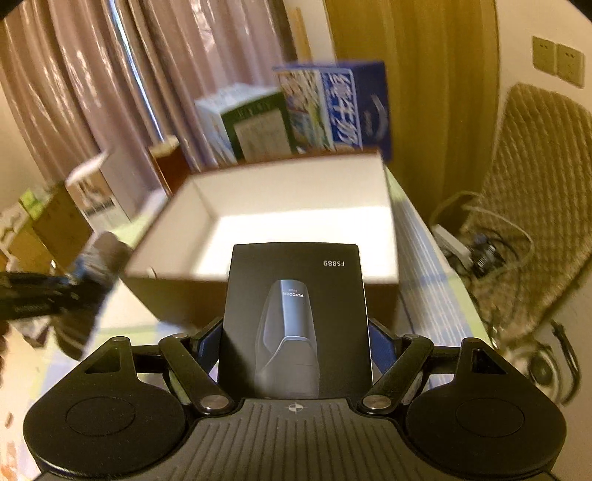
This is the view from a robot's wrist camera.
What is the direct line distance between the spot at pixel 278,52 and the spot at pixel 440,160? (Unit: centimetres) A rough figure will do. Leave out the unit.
96
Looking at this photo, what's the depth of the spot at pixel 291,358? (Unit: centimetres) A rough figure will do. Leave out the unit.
12
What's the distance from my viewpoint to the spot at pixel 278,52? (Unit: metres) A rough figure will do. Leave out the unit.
1.10
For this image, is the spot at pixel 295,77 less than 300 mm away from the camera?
No
